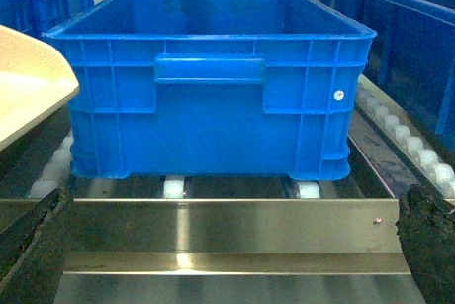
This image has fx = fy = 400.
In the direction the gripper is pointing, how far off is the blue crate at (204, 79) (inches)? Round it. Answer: 10in
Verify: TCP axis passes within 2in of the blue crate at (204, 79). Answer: no
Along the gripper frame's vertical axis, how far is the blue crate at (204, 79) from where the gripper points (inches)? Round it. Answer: 3in down
